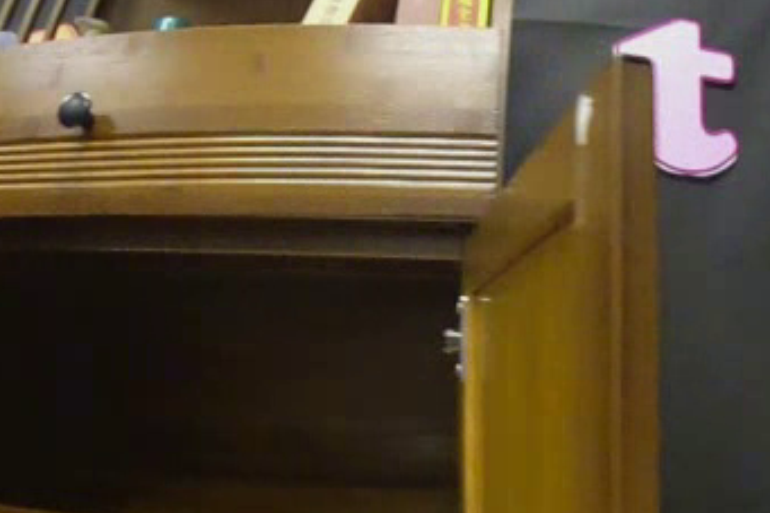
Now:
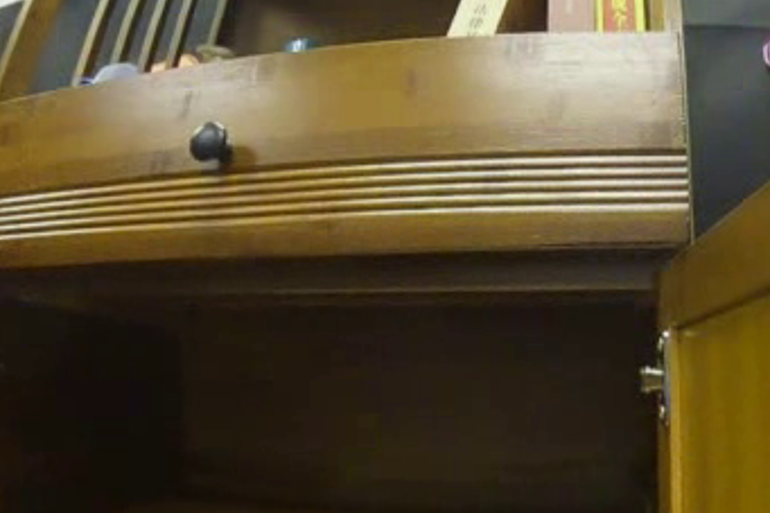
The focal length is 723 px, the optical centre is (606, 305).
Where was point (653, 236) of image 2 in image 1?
[458, 211]
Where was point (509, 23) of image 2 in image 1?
[361, 12]
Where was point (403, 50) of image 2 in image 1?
[256, 34]
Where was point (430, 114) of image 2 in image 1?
[272, 93]
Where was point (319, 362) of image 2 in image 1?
[165, 330]
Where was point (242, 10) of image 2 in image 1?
out of view
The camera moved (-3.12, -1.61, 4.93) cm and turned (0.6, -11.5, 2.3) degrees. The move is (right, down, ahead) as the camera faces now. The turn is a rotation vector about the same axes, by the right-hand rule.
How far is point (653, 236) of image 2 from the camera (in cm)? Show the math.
Same point in image 1: (458, 211)
Lens distortion: too large to triangulate
Estimated depth ≈ 40.1 cm
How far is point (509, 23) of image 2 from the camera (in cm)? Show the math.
Same point in image 1: (361, 12)
Lens distortion: too large to triangulate
Estimated depth ≈ 63.3 cm
